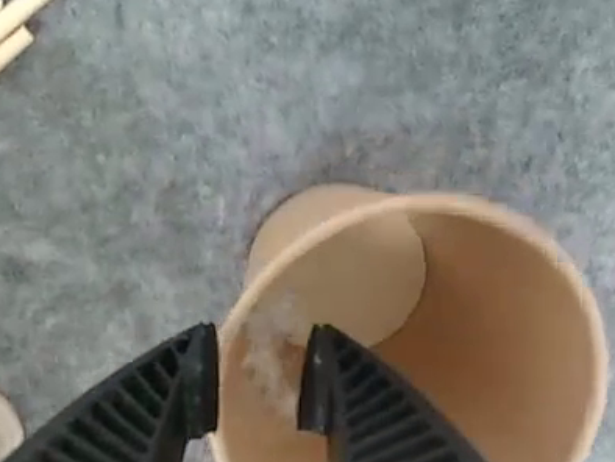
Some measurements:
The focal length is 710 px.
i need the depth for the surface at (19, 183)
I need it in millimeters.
The camera is 202 millimeters from the surface at (19, 183).
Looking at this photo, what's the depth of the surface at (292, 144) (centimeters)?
Roughly 21.0 centimeters from the viewpoint.
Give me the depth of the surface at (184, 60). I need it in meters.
Roughly 0.200 meters.
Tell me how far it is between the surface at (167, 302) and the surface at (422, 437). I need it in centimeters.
roughly 12.9 centimeters
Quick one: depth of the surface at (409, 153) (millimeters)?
It's roughly 215 millimeters from the lens.
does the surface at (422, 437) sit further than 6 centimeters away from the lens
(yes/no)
yes
